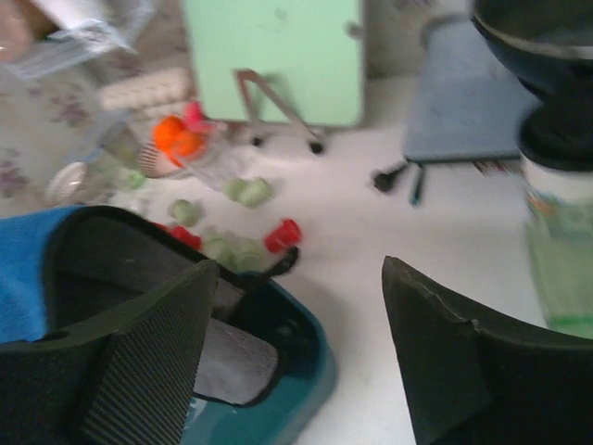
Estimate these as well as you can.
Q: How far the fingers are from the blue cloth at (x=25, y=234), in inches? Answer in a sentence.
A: The gap from the gripper tips to the blue cloth at (x=25, y=234) is around 7.7 in.
